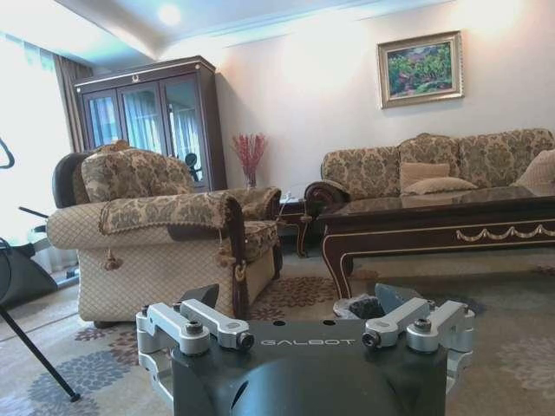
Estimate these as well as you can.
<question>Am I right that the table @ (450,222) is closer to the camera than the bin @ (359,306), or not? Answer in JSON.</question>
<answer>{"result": false}</answer>
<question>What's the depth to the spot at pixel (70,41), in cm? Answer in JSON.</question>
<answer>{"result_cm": 344.7}</answer>
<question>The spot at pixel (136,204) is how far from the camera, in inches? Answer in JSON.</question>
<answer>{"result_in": 61.8}</answer>
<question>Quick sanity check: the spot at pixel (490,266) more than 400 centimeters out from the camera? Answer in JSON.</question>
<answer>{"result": false}</answer>
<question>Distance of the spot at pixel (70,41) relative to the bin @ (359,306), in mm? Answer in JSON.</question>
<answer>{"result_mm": 3907}</answer>
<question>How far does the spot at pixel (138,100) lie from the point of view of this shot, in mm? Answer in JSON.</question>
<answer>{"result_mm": 3725}</answer>
